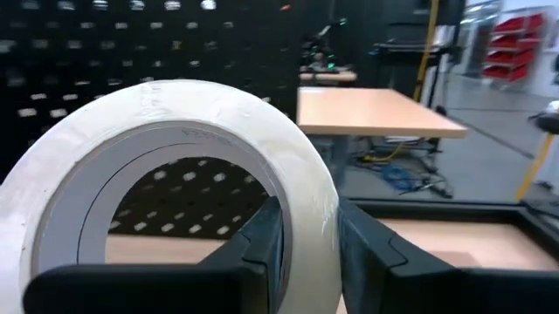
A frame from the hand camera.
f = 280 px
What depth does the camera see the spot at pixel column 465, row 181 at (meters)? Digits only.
2.007
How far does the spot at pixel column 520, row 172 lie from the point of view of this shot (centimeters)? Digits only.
214.3
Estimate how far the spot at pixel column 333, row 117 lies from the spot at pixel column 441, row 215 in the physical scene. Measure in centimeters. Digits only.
56.0
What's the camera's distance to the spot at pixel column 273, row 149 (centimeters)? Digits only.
9.8
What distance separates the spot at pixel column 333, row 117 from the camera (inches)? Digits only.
33.4
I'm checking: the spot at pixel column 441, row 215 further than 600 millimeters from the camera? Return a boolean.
False
